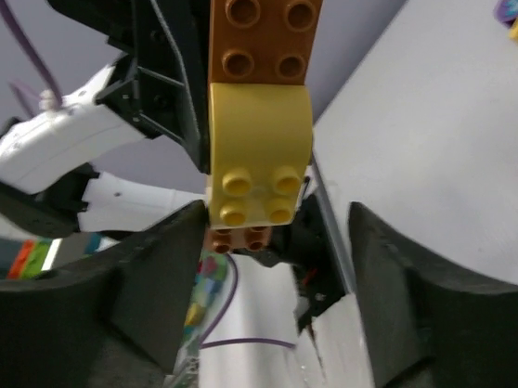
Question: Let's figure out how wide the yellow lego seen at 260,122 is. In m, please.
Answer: 0.032 m

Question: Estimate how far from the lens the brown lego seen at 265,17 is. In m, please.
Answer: 0.106 m

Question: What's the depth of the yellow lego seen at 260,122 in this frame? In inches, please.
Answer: 4.5 in

